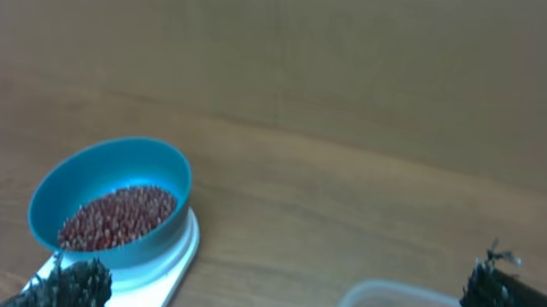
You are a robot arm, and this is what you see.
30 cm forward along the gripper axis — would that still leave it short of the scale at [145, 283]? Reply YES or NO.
NO
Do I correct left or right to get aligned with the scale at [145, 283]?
The scale at [145, 283] lies to the gripper's left.
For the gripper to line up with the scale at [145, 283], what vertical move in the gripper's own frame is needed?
Relative to where the jaws point in the wrist view, the scale at [145, 283] is 22.9 cm down.
